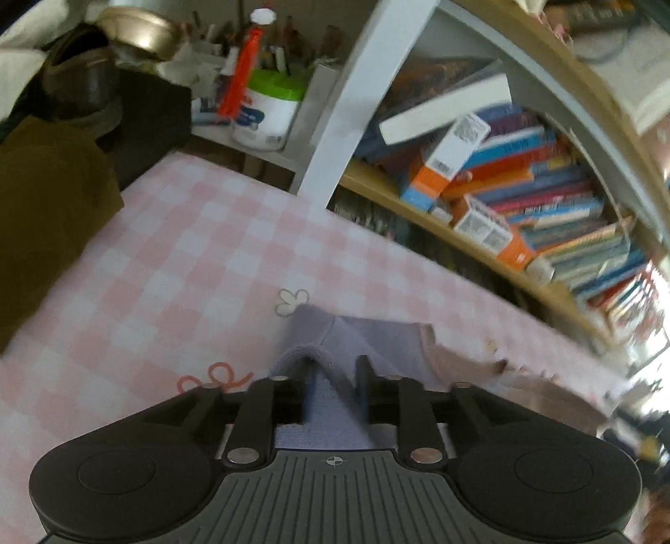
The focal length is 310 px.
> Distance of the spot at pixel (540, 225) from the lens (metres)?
0.430
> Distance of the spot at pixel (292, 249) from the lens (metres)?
0.300
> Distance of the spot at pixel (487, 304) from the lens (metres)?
0.393
